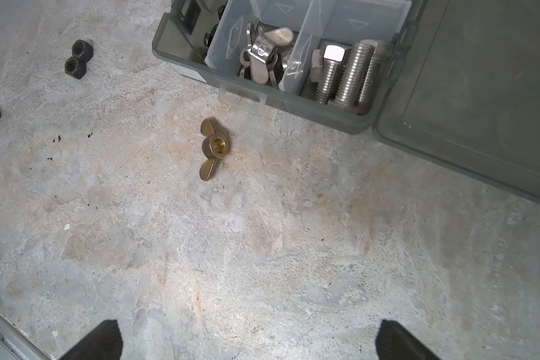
> If the gripper slid straight sideways into the lid at (512, 101), which side of the lid at (512, 101), as the camera sees it, would take the hit, left or right?
left
> If I put my fingers on the left side of the lid at (512, 101), from the camera's view, are they between the lid at (512, 101) and the brass wing nut at (214, 143)?
yes
